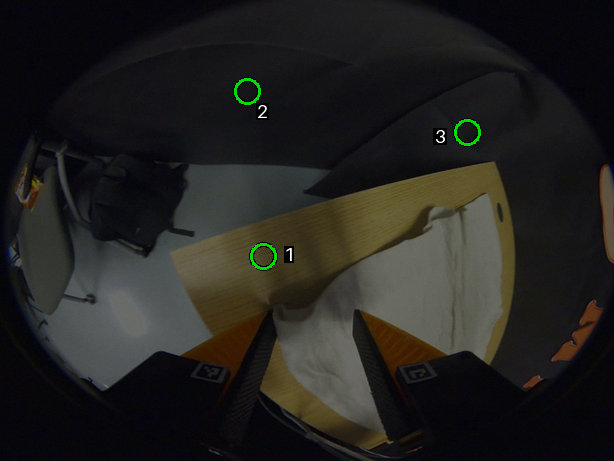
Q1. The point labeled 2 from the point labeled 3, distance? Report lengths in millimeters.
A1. ~553 mm

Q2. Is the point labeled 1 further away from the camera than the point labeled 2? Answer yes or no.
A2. no

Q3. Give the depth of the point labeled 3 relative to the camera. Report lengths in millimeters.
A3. ~362 mm

